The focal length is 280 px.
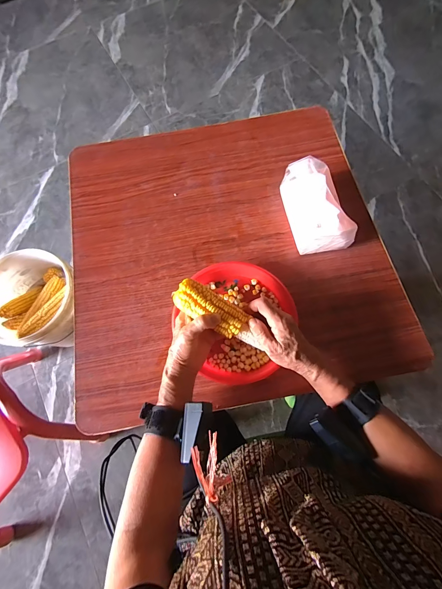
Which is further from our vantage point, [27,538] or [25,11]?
[25,11]

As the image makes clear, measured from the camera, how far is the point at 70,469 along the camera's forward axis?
798 millimetres

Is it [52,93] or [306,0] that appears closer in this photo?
[52,93]

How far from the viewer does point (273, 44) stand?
1499 millimetres

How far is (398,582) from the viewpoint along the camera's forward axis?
20.9cm

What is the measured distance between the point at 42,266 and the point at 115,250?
42.9 centimetres

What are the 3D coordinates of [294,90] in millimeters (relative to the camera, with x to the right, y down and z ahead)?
(357, -1006, 1372)

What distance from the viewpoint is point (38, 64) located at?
1374mm

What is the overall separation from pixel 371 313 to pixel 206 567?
435 millimetres

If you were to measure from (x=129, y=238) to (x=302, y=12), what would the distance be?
1.943 m

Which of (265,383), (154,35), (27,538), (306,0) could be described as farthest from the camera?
(306,0)

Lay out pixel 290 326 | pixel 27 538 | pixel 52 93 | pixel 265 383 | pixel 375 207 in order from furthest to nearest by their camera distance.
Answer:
pixel 52 93 → pixel 375 207 → pixel 27 538 → pixel 265 383 → pixel 290 326

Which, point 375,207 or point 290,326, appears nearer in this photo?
point 290,326

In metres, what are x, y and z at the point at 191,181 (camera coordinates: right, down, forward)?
(-0.065, -0.240, 0.589)

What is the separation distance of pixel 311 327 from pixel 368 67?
1.723 meters

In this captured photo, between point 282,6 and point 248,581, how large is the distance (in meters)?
2.369

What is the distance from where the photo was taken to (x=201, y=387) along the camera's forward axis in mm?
457

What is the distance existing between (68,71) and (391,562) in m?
1.974

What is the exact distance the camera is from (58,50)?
1.414 m

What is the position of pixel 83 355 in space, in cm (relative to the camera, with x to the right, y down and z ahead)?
(-23.7, 10.3, 47.3)

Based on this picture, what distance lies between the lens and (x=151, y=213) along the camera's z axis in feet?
1.853

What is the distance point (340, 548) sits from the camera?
22.7cm

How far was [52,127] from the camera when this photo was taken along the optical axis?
1224mm
